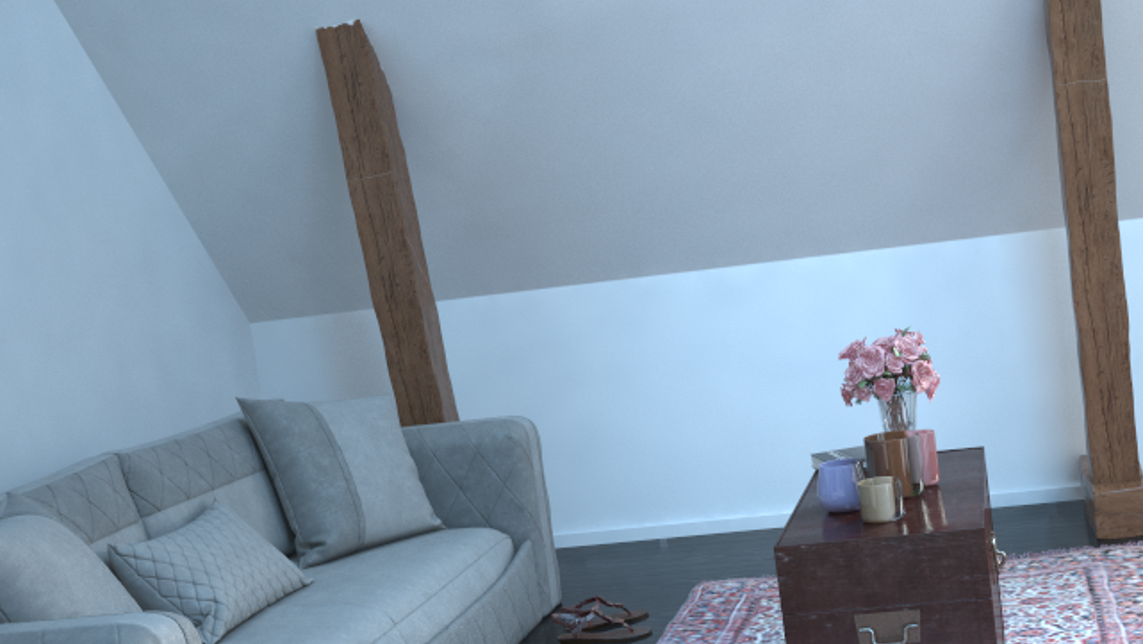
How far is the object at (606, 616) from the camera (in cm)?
464.5
